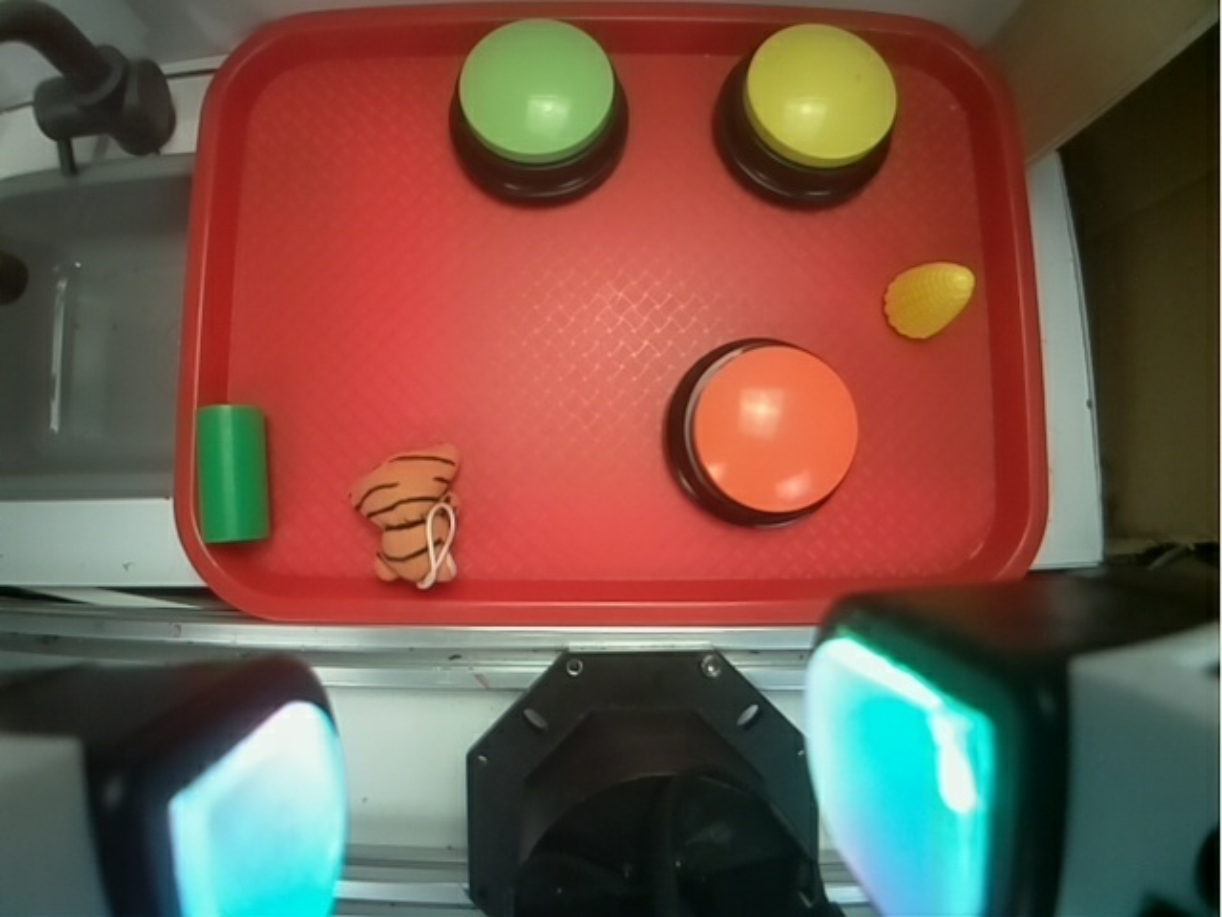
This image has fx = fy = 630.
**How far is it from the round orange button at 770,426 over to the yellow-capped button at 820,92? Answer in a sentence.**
It comes to 15.3 cm.

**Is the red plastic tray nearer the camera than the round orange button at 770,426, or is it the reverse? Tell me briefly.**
the round orange button

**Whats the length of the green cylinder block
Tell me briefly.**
Estimated 6.0 cm.

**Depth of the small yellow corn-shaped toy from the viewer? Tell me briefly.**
27.5 cm.

